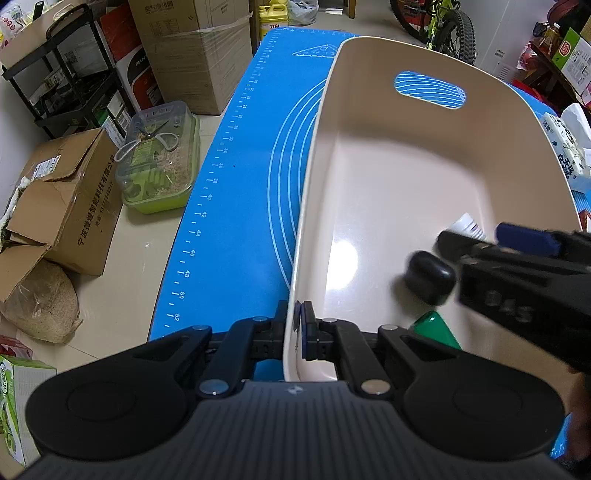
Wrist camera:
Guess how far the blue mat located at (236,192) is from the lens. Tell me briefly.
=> The blue mat located at (236,192) sits about 266 mm away.
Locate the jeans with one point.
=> I can't see the jeans here.
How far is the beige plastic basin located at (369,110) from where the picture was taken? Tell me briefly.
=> Around 269 mm.
